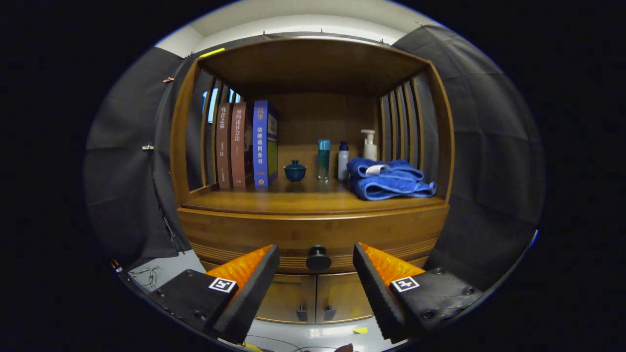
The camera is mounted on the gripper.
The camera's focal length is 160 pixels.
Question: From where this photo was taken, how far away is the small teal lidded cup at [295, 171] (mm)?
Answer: Somewhere near 464 millimeters.

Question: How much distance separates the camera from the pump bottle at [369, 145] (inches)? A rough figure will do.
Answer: 19 inches or so.

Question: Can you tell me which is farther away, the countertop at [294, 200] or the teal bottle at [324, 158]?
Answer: I think the teal bottle.

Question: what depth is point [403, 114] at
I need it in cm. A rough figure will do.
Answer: 40 centimeters or so.

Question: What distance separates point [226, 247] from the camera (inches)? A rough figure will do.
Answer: About 9 inches.

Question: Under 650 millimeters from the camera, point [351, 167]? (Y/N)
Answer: Y

